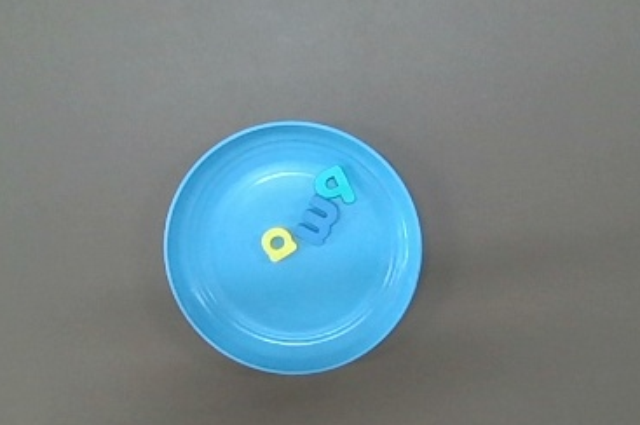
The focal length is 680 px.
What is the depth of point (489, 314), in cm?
55.1
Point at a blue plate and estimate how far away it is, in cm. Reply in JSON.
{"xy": [302, 312], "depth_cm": 54.3}
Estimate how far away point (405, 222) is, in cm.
51.9
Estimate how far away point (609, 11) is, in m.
0.51
